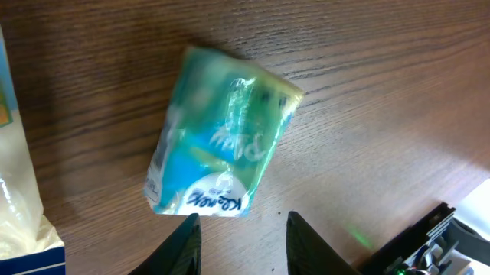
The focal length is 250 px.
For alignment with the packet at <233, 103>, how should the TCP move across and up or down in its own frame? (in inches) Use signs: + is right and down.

(-0.1, -1.7)

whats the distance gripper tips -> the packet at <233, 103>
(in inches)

1.8

